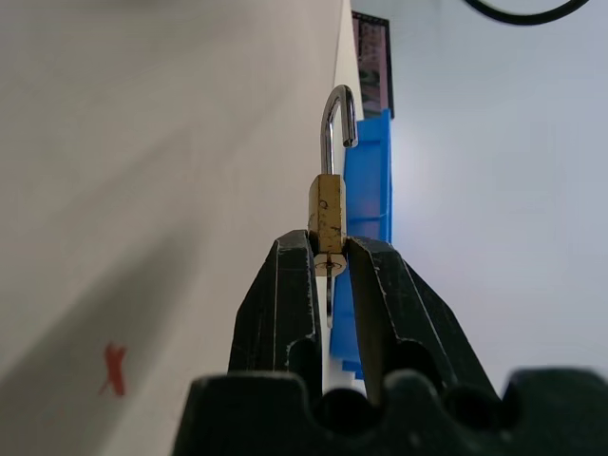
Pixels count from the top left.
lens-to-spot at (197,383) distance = 6.0 centimetres
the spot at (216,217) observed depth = 15.8 centimetres
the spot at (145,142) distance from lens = 11.5 centimetres
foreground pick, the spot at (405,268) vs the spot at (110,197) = the spot at (405,268)
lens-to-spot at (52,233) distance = 8.6 centimetres
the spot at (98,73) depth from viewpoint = 9.7 centimetres
